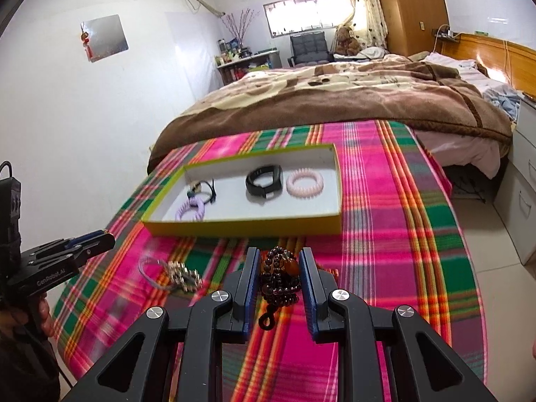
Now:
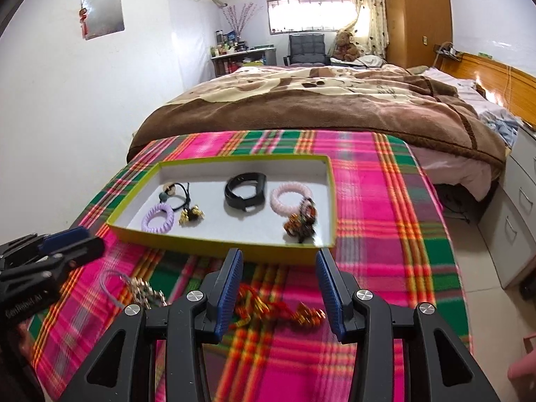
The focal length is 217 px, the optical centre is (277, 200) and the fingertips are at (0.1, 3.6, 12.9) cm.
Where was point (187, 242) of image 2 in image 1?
[217, 226]
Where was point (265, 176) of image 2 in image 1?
[280, 167]
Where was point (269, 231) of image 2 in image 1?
[287, 211]
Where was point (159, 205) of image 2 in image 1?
[189, 201]
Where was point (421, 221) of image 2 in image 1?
[422, 191]
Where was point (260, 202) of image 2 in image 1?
[278, 188]
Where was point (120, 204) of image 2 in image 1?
[150, 205]
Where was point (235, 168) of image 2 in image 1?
[254, 163]
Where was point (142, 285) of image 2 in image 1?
[178, 267]
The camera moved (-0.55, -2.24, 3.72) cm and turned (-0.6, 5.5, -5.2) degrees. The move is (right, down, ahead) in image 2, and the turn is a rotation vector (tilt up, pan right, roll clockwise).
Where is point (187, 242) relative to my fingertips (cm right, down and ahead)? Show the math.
In image 1: (217, 226)
Lens distortion: too large to triangulate
Estimated depth ~ 19.6 cm
Right of the camera ~ -8.7 cm
Down from the camera ~ 4.1 cm
From the fingertips = (right, down, depth) - fingertips = (-8.7, 4.1, 19.6) - (0.1, 3.6, 12.9) = (-8.8, 0.5, 6.7) cm
Between the fingers? no
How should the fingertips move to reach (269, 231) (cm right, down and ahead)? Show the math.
In image 1: (287, 211)
Lens distortion: small
Corrected for the turn = (287, 211) rotated by (0.6, -5.5, 5.2) degrees = (265, 209)
Parallax in y = 209 - 231 = -22 px
Pixels from centre = 209 - 200 = 9 px
Depth = (focal length * move down - pixels from centre * move ahead) / parallax = (217 * (-2.24) - 9 * 3.72) / (-22) = (-486.08 - 33.48) / (-22) = -519.56 / (-22) = 23.6 cm
Right of the camera = (x - centre x) * depth / focal length = (269 - 277) * 23.6 / 217 = -0.9 cm
Down from the camera = (y - centre y) * depth / focal length = (231 - 200) * 23.6 / 217 = 3.4 cm
From the fingertips = (right, down, depth) - fingertips = (-0.9, 3.4, 23.6) - (0.1, 3.6, 12.9) = (-1.0, -0.2, 10.7) cm
Between the fingers? no
